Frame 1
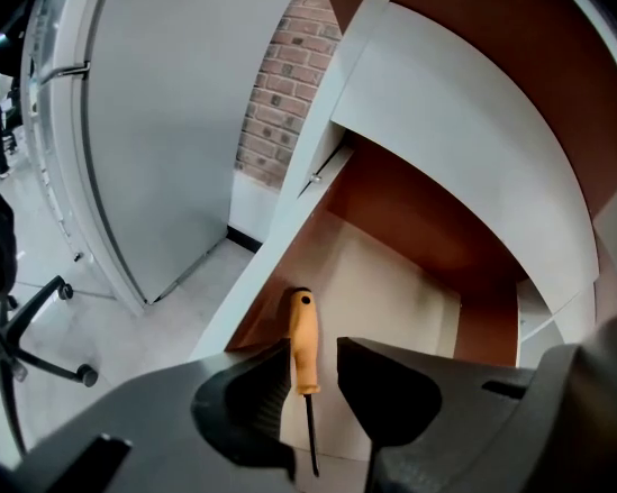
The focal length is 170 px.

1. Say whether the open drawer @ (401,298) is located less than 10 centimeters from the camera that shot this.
No.
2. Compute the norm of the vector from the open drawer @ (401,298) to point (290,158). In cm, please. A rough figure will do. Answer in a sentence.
I'd say 62 centimeters.
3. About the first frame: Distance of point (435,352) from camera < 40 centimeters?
Yes.
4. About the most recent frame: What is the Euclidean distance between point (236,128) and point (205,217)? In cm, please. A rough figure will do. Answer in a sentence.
I'd say 35 centimeters.
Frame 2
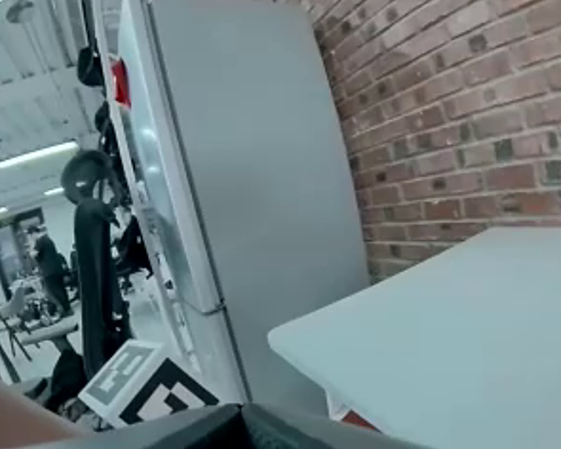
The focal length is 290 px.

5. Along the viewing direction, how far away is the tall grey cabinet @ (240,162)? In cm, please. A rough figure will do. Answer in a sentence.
It's roughly 71 centimeters from the lens.
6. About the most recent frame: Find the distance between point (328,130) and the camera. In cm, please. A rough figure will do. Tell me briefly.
Close to 86 centimeters.
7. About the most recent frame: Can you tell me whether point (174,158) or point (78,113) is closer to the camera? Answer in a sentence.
Point (174,158) is closer to the camera.
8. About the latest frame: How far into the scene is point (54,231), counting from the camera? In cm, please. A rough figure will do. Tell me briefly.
Depth: 365 centimeters.
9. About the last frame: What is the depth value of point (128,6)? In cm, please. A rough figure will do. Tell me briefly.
About 58 centimeters from the camera.
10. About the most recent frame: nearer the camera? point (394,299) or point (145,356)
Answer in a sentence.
Pretty sure it's point (145,356).
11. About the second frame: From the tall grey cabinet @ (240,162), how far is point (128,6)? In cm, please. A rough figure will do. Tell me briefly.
Roughly 50 centimeters.
